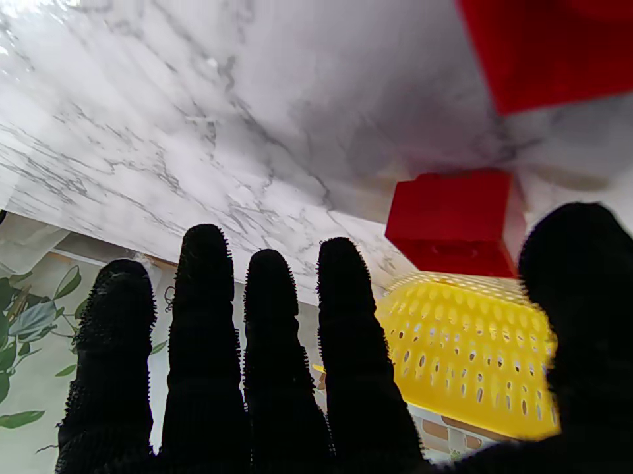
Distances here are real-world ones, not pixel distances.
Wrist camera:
Question: Length of the straight line joining the spot at (98, 265) and the spot at (2, 165)?
Answer: 47.5 centimeters

Question: Point to a red block. Write "NOT_FOUND" for anything that's not in the picture.
Answer: (454, 222)

Question: What depth would a depth sensor at the camera report for the spot at (469, 385)?
Answer: 17.4 centimeters

